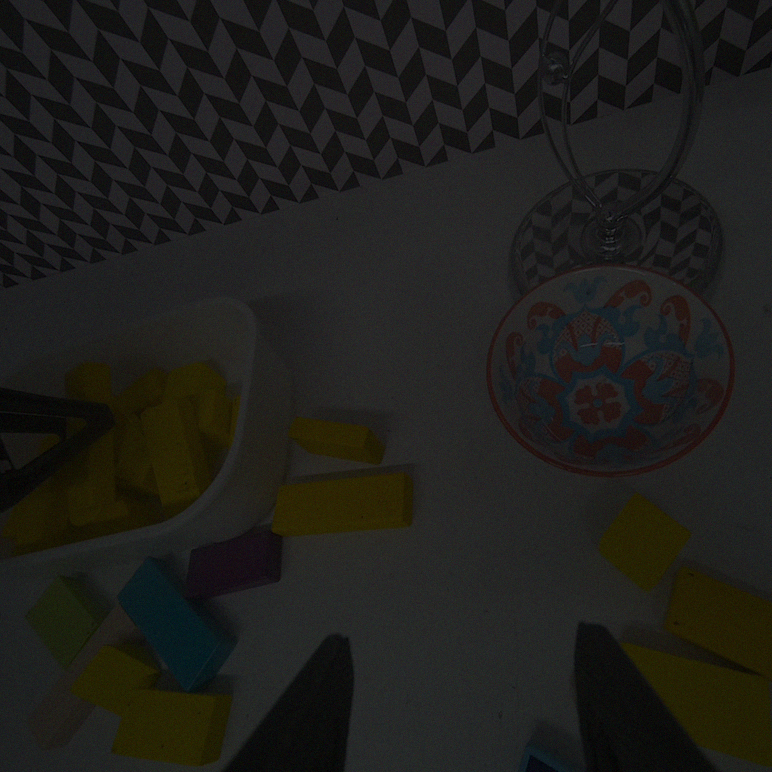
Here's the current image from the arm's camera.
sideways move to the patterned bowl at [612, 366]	Right: 11 cm.
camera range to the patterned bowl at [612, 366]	27 cm.
